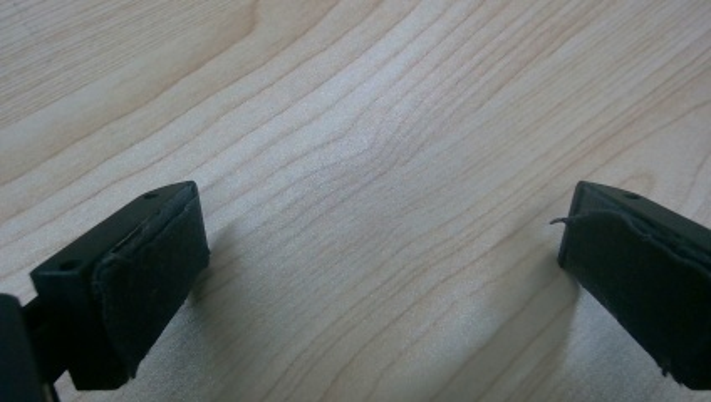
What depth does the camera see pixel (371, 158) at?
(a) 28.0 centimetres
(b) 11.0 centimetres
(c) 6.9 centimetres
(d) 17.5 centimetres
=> b
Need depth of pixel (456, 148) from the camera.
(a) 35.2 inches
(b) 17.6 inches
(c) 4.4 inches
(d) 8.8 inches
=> c
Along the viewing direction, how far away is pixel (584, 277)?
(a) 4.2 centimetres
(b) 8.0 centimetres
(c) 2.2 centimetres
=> b
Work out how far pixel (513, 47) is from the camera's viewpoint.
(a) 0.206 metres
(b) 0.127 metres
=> b
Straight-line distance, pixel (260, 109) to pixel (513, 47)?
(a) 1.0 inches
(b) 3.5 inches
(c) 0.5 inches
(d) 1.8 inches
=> b
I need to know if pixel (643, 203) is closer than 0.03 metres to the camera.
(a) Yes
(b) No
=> b
